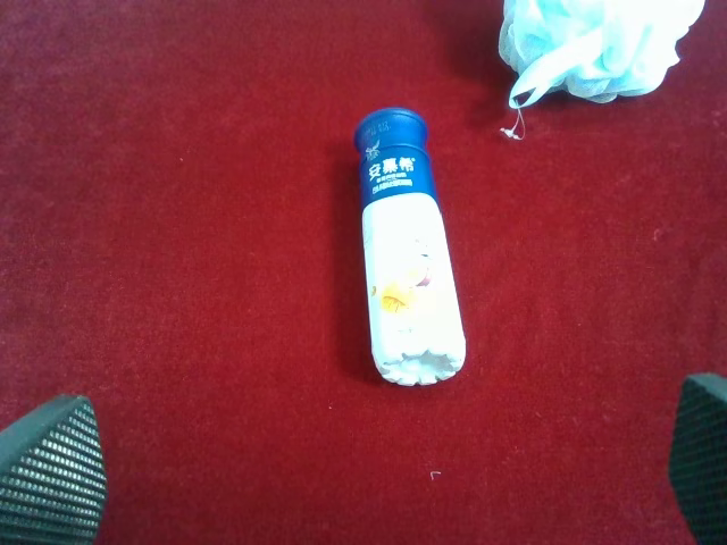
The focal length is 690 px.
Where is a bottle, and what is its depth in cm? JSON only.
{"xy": [415, 320], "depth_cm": 35.6}
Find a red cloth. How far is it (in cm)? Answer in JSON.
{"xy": [183, 288], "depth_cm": 41.4}
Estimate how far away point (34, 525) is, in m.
0.097
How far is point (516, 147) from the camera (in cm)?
48.4
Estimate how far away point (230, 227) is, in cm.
44.0
